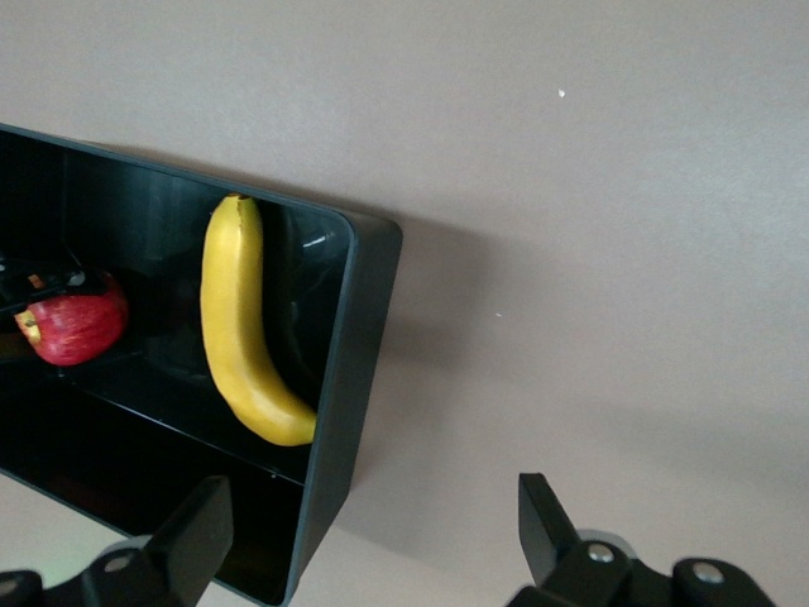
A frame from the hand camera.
How far in the gripper's pointing direction does the apple lie beyond the fingertips? Tell me briefly.
The apple: 0.204 metres.
Determine the left-right offset of the box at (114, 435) from the fingertips. Tell me briefly.
Just about 0.229 metres left.
Could you estimate how far the banana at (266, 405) is from the fingertips of the gripper? Tell me briefly.
Around 0.199 metres to the banana.
Check the wrist cam and decide if the hand goes up or down to aim at the apple. Tell me briefly.
Up, in the camera frame.
